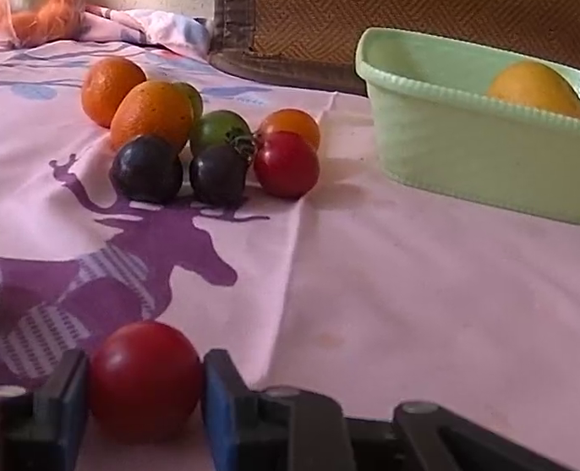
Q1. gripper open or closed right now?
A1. It's closed around a round red object.

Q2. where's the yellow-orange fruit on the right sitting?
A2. It's in the pale green plastic basket.

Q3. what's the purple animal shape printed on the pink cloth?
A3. A deer with antlers

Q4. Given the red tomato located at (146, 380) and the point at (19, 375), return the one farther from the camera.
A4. The point at (19, 375)

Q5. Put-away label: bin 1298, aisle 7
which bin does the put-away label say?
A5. The label says bin 1298.

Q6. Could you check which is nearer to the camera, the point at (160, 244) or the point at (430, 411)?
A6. The point at (430, 411)

